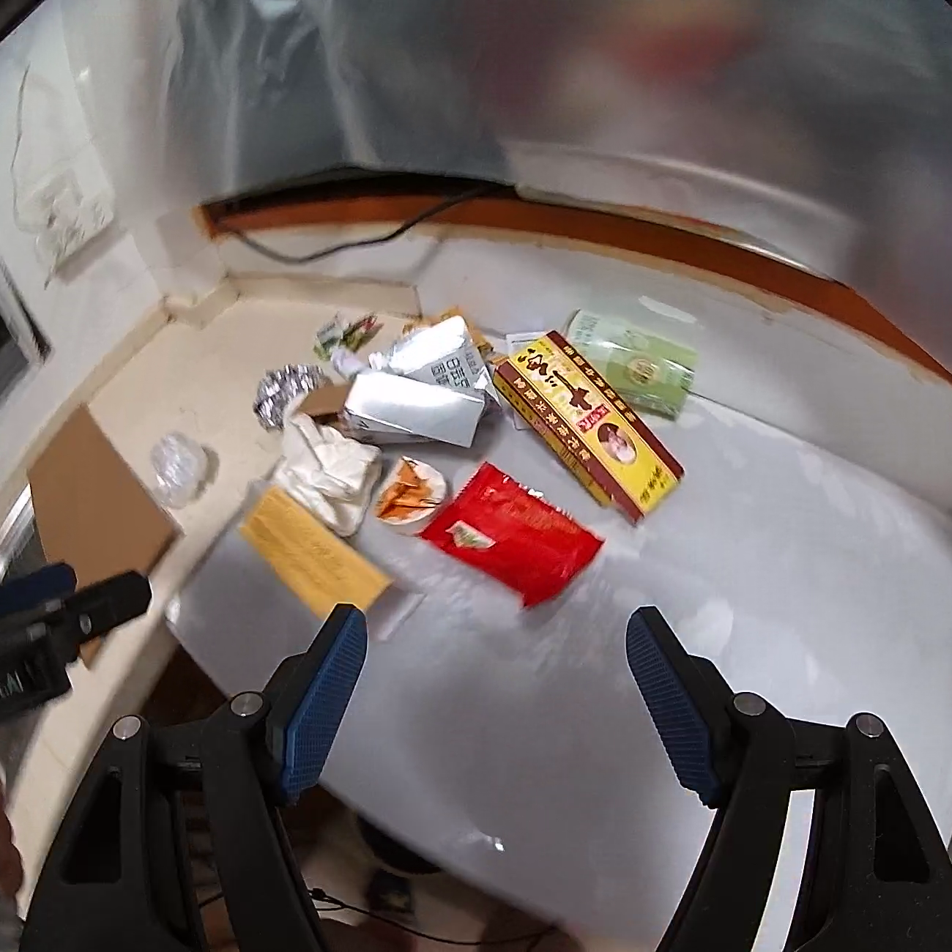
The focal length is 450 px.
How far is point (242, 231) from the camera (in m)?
0.500
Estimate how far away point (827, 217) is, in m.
0.177
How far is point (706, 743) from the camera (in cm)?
6.6
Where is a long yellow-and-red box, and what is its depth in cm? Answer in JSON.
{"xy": [589, 425], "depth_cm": 30.7}
